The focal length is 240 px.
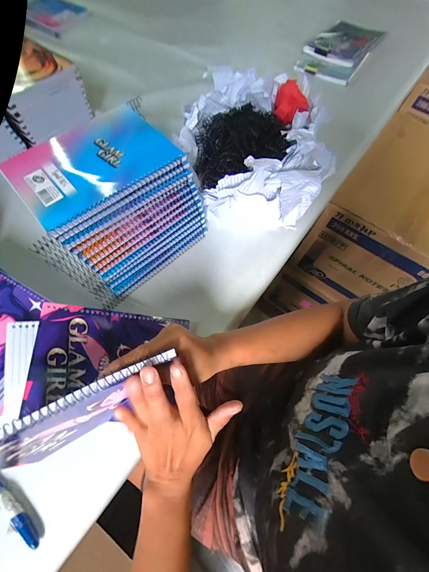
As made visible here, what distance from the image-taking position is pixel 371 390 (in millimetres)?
205

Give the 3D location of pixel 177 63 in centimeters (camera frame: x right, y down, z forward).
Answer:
(-11.4, -68.8, 75.6)

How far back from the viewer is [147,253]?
38.0 cm

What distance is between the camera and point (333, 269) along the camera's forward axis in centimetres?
69.5

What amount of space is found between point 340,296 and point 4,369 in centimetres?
79.5

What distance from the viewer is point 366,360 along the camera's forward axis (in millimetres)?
234

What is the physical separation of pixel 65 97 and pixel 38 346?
1.647ft

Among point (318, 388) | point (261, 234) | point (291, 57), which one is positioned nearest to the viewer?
point (318, 388)

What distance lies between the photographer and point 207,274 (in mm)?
428

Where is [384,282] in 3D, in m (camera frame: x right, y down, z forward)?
(0.425, -0.009, 0.613)

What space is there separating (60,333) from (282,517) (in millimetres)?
308

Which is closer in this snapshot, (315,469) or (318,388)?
(315,469)

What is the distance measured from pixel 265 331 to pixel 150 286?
207 mm

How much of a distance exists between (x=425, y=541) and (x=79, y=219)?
1.211 feet

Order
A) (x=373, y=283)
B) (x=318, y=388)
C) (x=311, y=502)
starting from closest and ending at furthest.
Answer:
1. (x=311, y=502)
2. (x=318, y=388)
3. (x=373, y=283)

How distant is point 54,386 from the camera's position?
0.300m

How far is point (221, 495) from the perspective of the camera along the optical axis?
1.224ft

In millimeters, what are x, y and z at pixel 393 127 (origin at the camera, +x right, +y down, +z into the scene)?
(458, -406, 635)

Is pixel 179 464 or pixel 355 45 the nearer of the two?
pixel 179 464

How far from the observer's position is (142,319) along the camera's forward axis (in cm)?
35.6

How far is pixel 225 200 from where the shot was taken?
16.29 inches

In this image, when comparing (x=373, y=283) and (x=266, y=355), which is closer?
(x=266, y=355)

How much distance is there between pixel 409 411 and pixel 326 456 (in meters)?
0.072
